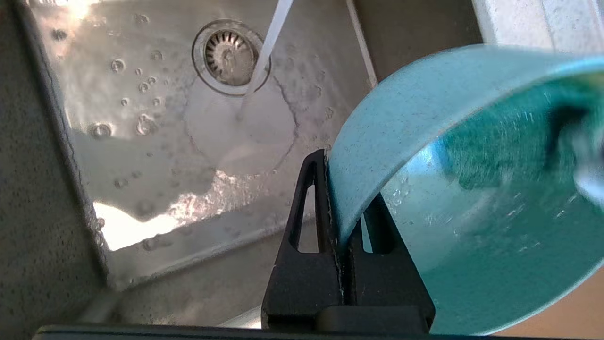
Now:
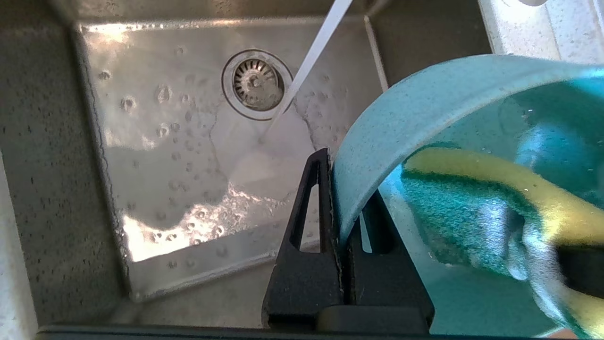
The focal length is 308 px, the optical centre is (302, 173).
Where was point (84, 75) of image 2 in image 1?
[37, 53]
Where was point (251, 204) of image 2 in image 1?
[232, 184]
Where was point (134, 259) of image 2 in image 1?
[110, 247]
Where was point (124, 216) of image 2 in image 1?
[97, 203]
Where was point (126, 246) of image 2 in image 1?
[101, 234]
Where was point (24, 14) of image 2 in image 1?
out of view
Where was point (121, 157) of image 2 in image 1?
[88, 141]
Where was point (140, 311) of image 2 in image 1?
[120, 301]
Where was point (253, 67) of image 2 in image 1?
[225, 39]
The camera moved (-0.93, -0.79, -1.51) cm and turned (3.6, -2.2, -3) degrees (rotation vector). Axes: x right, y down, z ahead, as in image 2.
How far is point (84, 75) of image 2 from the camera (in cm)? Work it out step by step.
In image 1: (37, 53)
Lens distortion: small
Corrected for the turn = (37, 53) rotated by (-3.6, 2.2, 3) degrees = (68, 65)
Shift in x = 68 − 84 = -16 px
Pixels from centre = 68 − 302 = -234 px
Depth = (focal length × move right − pixels from centre × move ahead) / shift = (308 × (-0.93) − (-234) × (-1.51)) / (-16) = (-286.44 − 353.34) / (-16) = -639.78 / (-16) = 40.0 cm
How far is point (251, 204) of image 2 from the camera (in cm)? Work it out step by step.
In image 1: (232, 184)
Lens distortion: small
Corrected for the turn = (232, 184) rotated by (-3.6, 2.2, 3) degrees = (243, 200)
Shift in x = 243 − 251 = -8 px, too small to triangulate
Depth ≈ 47.8 cm
